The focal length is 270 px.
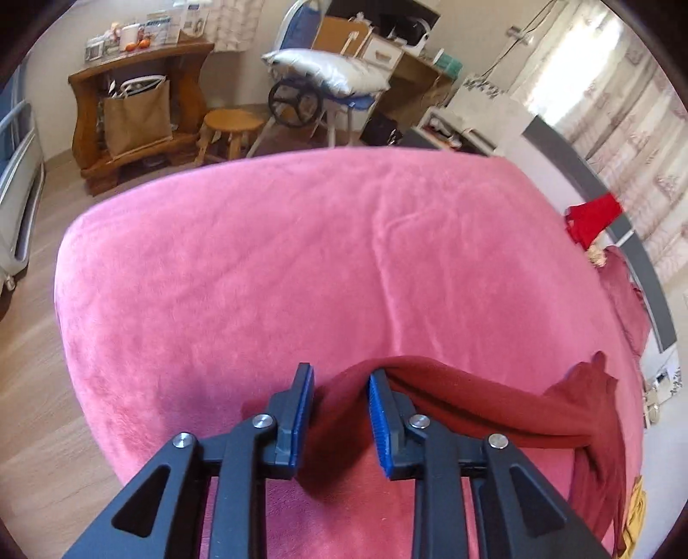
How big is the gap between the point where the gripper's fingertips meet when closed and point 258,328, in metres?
0.09

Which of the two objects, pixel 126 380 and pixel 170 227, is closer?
pixel 126 380

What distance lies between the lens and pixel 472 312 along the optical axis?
28.9cm

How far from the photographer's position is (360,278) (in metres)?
0.26

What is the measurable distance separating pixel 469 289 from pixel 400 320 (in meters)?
0.13

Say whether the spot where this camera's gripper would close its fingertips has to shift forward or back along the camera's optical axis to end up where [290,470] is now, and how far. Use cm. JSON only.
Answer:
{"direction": "back", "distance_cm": 6.6}

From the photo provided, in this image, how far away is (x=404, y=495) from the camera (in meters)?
0.15

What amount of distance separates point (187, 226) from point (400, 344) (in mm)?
227

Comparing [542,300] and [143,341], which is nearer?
[143,341]

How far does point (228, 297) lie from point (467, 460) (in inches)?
7.58

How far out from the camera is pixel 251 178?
0.28 metres

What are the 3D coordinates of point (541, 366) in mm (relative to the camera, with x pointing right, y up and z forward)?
(285, -101, 294)

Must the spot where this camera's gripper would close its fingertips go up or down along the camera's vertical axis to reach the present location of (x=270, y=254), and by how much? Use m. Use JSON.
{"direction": "up", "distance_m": 0.072}

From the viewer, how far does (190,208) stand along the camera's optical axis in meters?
0.23

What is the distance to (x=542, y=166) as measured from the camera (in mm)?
1163

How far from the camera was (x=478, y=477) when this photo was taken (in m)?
0.06

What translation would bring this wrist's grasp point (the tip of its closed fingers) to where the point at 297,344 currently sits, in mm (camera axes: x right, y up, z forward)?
(-33, -2, 68)

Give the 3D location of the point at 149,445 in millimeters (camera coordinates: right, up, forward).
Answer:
(-124, -97, 118)

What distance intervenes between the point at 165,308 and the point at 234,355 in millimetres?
68

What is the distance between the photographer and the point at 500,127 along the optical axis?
1.23 m

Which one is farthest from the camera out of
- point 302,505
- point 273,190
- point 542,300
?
point 542,300

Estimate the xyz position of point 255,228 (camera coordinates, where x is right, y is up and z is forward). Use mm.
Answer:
(-84, 64, 244)

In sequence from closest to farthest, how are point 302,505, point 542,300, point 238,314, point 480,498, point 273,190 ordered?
point 480,498 → point 302,505 → point 238,314 → point 273,190 → point 542,300

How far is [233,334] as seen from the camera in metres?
0.18

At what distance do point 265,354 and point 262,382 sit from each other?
0.02m

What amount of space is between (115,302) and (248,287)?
0.12m

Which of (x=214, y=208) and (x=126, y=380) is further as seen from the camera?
(x=214, y=208)
